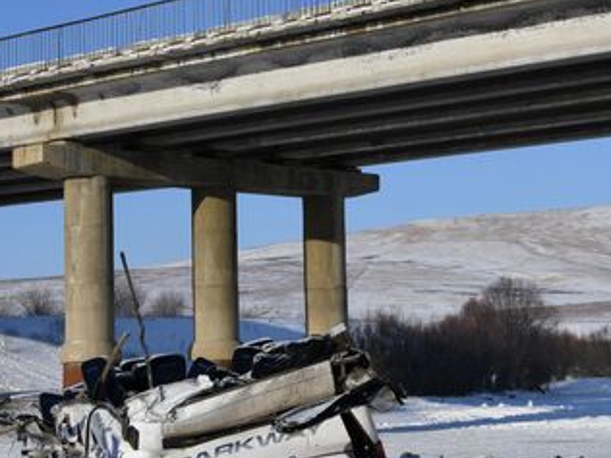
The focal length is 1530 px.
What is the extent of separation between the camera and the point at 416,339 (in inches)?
2800

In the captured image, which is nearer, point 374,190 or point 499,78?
point 499,78

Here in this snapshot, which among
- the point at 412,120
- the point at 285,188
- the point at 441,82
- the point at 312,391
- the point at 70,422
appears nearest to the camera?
the point at 312,391

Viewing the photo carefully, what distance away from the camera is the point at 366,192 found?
45.6 m

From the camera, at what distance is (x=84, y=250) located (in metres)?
39.6

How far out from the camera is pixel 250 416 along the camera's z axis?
581 inches

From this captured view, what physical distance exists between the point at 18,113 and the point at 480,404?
23.0m

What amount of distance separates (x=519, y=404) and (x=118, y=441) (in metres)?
44.0

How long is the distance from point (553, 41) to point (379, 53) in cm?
441

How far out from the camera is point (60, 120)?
3899 cm

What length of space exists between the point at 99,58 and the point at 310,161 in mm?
8960

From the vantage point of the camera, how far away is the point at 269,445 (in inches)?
575

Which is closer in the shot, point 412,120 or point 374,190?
point 412,120

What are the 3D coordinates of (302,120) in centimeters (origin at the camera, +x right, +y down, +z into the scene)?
(-6, -255, 3613)

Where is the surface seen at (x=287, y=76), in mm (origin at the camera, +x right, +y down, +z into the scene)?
(-393, -3308, 33311)

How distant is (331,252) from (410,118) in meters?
9.45

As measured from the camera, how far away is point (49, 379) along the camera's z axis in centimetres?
6799

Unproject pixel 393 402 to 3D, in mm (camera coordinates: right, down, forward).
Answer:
(908, 1798, 15765)

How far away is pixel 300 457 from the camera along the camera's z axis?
1462cm

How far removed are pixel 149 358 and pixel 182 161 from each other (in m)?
24.8

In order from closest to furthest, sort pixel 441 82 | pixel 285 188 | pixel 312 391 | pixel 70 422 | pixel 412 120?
pixel 312 391
pixel 70 422
pixel 441 82
pixel 412 120
pixel 285 188

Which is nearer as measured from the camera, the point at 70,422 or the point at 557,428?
the point at 70,422

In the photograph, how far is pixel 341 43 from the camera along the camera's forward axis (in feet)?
104
